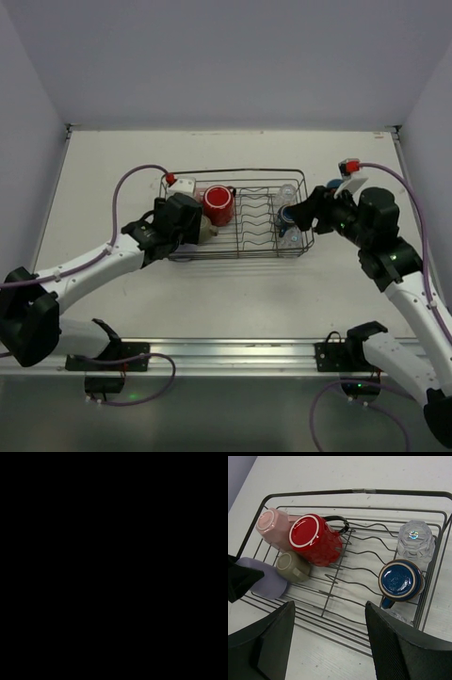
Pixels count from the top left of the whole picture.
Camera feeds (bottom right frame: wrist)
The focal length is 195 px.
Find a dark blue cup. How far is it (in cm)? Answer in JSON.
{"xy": [400, 580], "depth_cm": 26.6}
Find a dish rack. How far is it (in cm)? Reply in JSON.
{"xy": [366, 491], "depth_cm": 46.5}
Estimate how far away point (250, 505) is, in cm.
68.6
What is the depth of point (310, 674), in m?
0.390
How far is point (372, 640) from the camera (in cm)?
11.6
